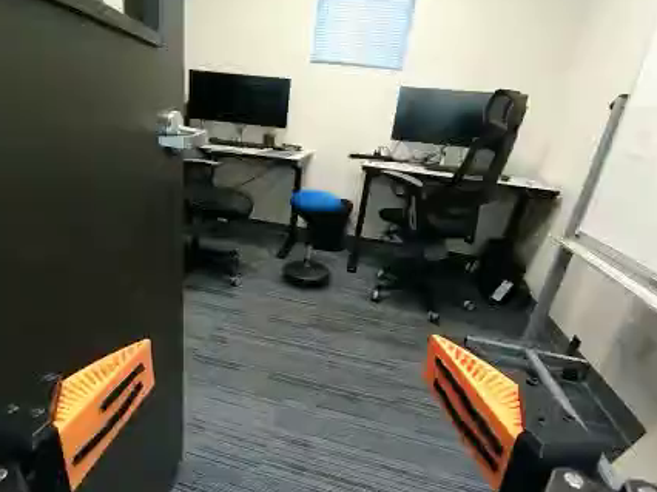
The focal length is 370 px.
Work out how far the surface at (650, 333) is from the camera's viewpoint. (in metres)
About 1.562 m.
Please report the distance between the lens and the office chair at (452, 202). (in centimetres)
It's 211.8 cm away.
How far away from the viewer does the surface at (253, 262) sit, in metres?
2.644 m, roughly.
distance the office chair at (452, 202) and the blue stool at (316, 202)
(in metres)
approx 0.744 m
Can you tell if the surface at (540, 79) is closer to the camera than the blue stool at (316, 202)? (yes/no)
no
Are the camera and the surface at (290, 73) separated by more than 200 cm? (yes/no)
yes
